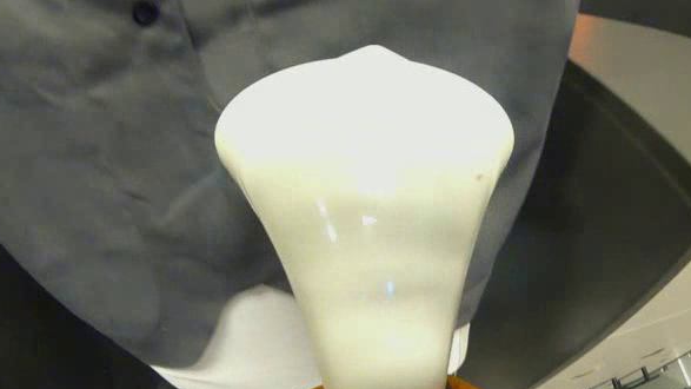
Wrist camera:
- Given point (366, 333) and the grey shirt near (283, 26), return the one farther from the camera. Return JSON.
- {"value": "grey shirt near (283, 26)"}
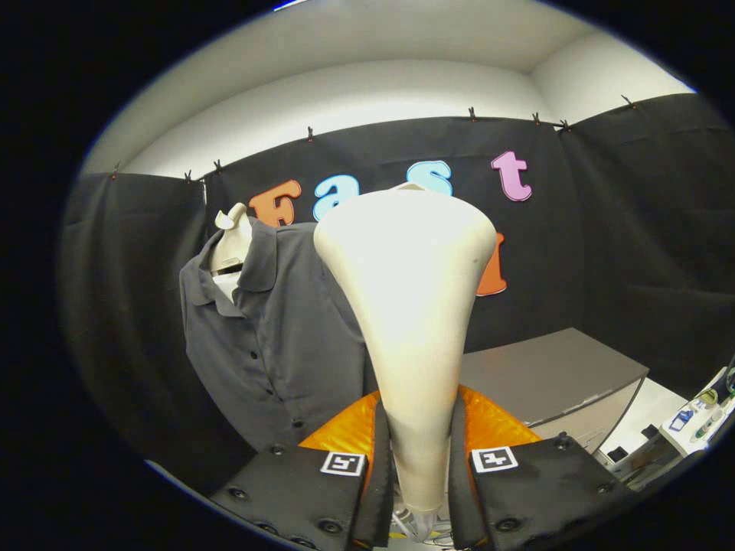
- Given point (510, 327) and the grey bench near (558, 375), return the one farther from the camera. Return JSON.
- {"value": "point (510, 327)"}
